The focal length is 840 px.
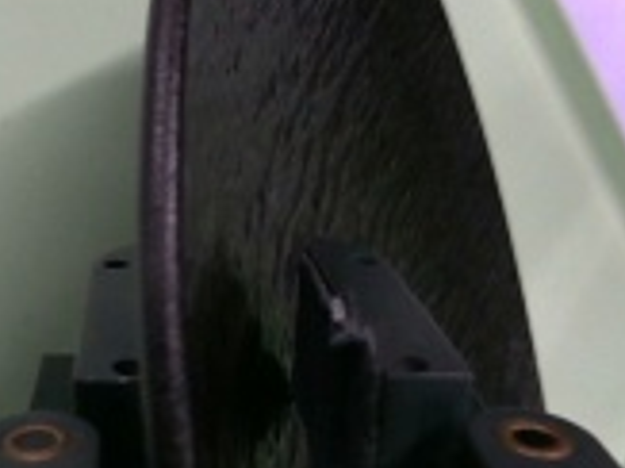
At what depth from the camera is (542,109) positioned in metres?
0.298

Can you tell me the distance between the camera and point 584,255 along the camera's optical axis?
297 millimetres

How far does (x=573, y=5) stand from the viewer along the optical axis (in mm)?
336

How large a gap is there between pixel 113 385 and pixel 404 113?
4.97 inches

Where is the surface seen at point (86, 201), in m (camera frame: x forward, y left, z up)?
(0.158, 0.044, 0.006)

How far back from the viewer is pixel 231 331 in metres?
0.086

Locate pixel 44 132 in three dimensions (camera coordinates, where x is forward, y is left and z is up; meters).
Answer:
(0.154, 0.051, 0.020)

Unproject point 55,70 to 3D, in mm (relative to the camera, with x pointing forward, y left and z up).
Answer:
(159, 51, 32)

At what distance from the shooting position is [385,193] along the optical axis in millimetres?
178

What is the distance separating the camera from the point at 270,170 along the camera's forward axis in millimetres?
106

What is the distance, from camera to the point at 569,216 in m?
0.294

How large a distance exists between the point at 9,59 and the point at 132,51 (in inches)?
1.20

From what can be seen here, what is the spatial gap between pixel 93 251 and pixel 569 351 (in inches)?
6.81

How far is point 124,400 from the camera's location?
0.079 m

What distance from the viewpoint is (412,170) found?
0.635 feet
